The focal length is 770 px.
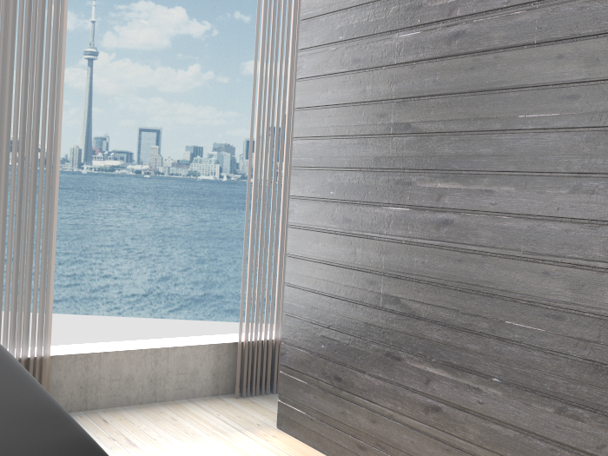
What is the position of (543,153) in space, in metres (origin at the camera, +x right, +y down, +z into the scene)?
(0.69, -0.22, 2.24)

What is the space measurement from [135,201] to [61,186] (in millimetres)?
3116

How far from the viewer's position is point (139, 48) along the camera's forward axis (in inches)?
1248

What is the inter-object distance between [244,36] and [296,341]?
30.1 m

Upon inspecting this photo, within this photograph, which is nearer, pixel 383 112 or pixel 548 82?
pixel 548 82

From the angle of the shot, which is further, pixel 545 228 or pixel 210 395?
pixel 210 395

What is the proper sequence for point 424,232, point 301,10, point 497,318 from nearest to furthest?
point 497,318 → point 424,232 → point 301,10

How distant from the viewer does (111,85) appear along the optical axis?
104ft

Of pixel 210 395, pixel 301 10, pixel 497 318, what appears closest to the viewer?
pixel 497 318

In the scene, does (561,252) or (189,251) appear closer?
(561,252)

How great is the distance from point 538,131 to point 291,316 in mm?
1443

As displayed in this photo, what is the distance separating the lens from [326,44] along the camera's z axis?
3137mm

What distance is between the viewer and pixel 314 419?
315 cm

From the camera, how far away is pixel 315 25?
3.19m

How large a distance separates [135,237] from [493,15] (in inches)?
1211

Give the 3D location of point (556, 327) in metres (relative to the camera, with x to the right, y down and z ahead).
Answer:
(0.71, 0.28, 2.20)

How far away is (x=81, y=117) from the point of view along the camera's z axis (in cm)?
3170

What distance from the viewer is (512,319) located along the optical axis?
2329 millimetres

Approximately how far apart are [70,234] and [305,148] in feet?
99.5

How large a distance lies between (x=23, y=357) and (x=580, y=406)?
86.3 inches

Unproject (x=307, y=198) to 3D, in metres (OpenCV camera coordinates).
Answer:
(0.01, -0.12, 3.23)

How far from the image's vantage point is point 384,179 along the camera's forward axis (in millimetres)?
2819

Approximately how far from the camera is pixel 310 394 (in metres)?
3.18
